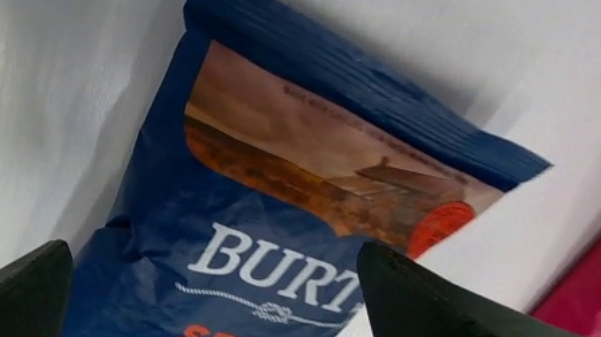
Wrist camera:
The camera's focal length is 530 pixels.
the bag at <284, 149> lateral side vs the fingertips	right
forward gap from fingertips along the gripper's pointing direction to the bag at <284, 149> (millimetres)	21
